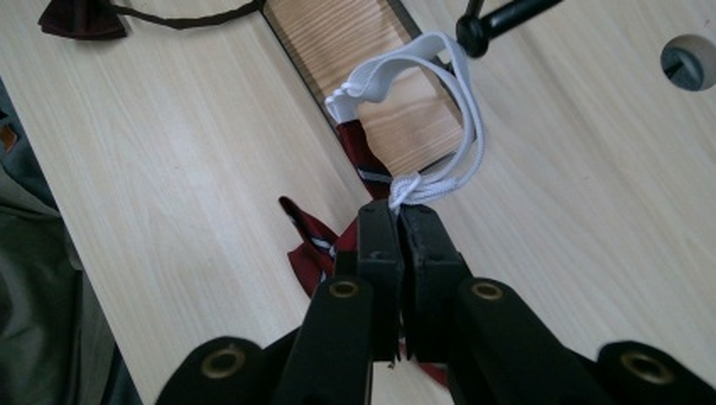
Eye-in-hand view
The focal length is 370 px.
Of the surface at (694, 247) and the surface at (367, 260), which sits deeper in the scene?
the surface at (694, 247)
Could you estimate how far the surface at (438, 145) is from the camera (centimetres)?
28.8 cm
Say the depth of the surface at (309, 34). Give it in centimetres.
30.4 cm
